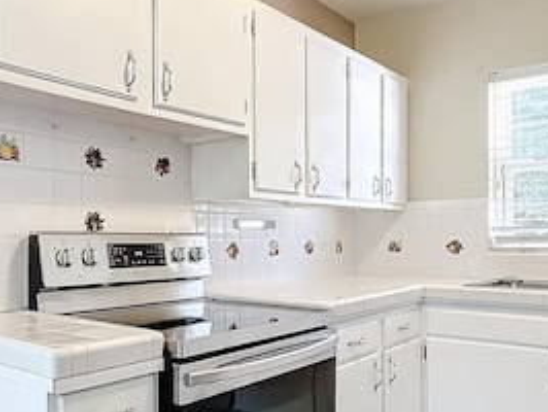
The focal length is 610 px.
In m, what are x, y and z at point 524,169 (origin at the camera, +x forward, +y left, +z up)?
(3.24, -1.21, 0.16)

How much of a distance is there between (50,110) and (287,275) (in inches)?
60.2

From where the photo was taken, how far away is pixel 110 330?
1387 millimetres

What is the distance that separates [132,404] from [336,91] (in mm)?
1926

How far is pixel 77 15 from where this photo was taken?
5.34 ft

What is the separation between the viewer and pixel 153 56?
1872 millimetres

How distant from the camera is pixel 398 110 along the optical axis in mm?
3473

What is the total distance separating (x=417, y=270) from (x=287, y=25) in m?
1.60

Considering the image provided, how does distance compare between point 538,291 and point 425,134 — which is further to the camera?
point 425,134

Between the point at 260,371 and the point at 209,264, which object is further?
the point at 209,264

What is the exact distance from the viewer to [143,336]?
131 centimetres

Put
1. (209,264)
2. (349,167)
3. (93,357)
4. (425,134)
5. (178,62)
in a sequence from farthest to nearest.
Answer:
(425,134)
(349,167)
(209,264)
(178,62)
(93,357)

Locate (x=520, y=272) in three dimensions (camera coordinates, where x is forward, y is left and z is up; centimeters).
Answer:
(318, -119, -35)

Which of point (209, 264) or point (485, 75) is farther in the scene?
point (485, 75)

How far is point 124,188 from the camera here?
2.13 m

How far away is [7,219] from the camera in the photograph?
5.64 ft

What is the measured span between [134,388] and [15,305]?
24.6 inches

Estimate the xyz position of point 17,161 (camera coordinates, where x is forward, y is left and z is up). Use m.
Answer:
(1.77, 0.77, 0.13)

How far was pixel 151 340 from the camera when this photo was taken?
52.0 inches

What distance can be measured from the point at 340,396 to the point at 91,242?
1011 mm

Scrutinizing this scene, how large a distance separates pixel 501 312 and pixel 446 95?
1333mm

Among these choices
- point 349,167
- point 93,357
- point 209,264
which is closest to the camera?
point 93,357

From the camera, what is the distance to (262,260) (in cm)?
284
